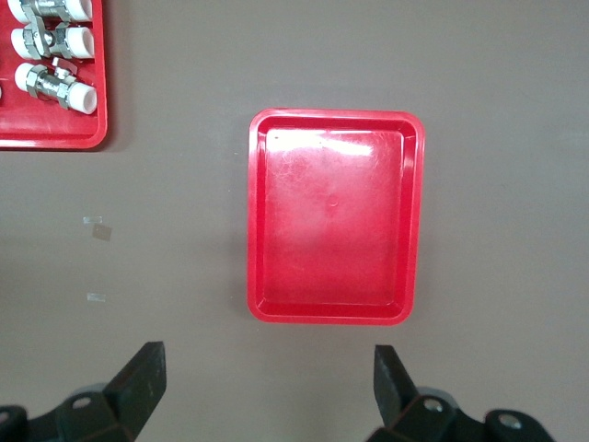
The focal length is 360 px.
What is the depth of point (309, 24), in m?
0.540
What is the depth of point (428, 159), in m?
0.564
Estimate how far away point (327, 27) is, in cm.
54.0
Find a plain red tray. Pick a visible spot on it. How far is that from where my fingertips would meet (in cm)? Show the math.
Where the fingertips would meet: at (273, 352), depth ≈ 16.4 cm
Plain red tray: at (336, 174), depth ≈ 56.7 cm
Forward = object depth − fingertip depth = 56.7 − 16.4 = 40.3 cm
Right of the fingertips ≈ 7.4 cm
Down from the fingertips ≈ -13.6 cm
Distance = √(forward² + right² + down²) = √(40.3² + 7.4² + (-13.6)²) = 43.2 cm
